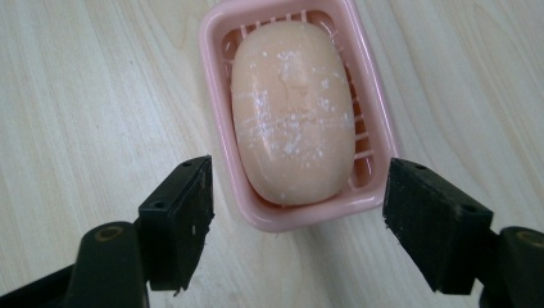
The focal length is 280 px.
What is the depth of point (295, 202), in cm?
13.3
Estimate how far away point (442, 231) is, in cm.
6.7
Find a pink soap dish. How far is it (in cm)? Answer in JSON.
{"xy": [236, 16], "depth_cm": 14.7}
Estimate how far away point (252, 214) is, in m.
0.135
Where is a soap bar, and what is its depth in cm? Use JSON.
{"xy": [289, 86], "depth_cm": 12.9}
